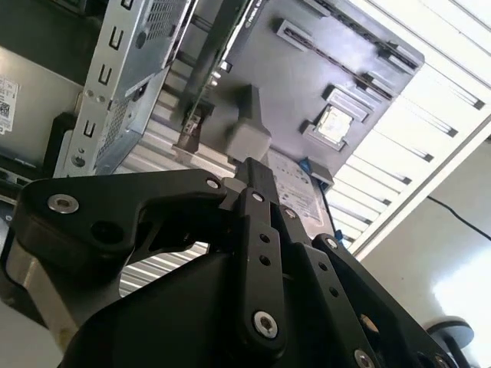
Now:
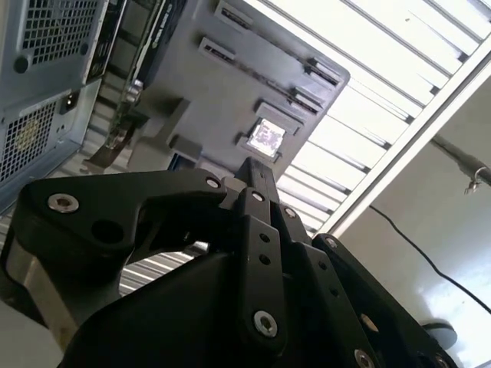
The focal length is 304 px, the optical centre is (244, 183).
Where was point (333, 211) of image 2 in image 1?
[390, 202]
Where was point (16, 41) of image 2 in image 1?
[145, 13]
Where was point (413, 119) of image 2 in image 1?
[483, 104]
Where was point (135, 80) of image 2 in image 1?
[222, 62]
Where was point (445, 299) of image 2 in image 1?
[462, 295]
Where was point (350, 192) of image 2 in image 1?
[410, 181]
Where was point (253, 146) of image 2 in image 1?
[320, 134]
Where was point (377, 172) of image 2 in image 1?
[440, 160]
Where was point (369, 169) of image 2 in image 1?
[432, 157]
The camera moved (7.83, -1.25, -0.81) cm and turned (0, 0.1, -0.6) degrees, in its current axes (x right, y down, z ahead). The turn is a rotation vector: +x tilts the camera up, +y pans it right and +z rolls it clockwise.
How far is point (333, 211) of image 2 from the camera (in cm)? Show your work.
Match in image 1: (390, 202)
Lens distortion: small
With the camera's turn undone = (390, 202) rotated by (0, -0.1, 0.6) degrees = (389, 204)
Disparity in x = 389 - 333 = 56 px
Pixels from centre = 389 - 244 = 145 px
Depth = (focal length * move right - pixels from centre * move ahead) / disparity = (304 * 7.83 - 145 * (-0.81)) / 56 = (2380.32 - (-117.45)) / 56 = 2497.77 / 56 = 44.6 cm
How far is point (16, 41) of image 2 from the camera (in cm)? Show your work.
Match in image 1: (145, 13)
Lens distortion: small
With the camera's turn undone = (145, 13) rotated by (0, -0.1, 0.6) degrees = (146, 12)
Disparity in x = 146 - 16 = 130 px
Pixels from centre = 146 - 244 = -98 px
Depth = (focal length * move right - pixels from centre * move ahead) / disparity = (304 * 7.83 - (-98) * (-0.81)) / 130 = (2380.32 - 79.38) / 130 = 2300.94 / 130 = 17.7 cm
